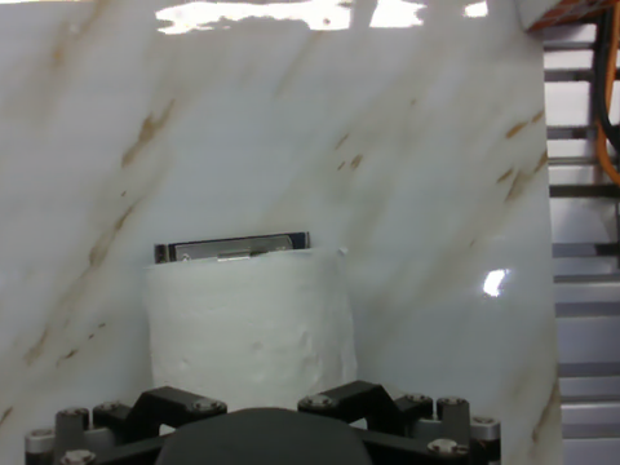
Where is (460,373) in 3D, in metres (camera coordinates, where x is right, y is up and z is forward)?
(0.099, -0.093, 0.395)

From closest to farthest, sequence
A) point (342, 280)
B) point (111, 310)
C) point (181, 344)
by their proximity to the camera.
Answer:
point (181, 344)
point (342, 280)
point (111, 310)

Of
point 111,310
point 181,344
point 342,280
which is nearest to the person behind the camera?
point 181,344

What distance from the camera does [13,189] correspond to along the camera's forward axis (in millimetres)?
387

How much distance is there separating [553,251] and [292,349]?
0.21m

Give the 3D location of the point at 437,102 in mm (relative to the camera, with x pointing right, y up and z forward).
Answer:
(86, 88, 402)

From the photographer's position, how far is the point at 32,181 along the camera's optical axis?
0.39 metres

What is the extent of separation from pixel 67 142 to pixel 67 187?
0.03 meters

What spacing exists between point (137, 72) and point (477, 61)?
0.761 feet

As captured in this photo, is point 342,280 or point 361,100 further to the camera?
point 361,100

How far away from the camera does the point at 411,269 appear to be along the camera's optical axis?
39.7cm

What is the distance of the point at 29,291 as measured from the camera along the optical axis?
0.39 meters

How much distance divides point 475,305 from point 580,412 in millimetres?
97

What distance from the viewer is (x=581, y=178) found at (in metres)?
0.41

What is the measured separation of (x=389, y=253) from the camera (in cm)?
39.6

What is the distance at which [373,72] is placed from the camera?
401 mm

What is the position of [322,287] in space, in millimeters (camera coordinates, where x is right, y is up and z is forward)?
(6, -28, 303)

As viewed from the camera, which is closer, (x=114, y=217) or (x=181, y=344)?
(x=181, y=344)

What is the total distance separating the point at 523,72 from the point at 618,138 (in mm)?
73

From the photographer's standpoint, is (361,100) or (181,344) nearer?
(181,344)

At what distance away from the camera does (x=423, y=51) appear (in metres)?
0.40

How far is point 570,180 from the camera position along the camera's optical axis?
1.329ft

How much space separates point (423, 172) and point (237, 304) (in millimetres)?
181
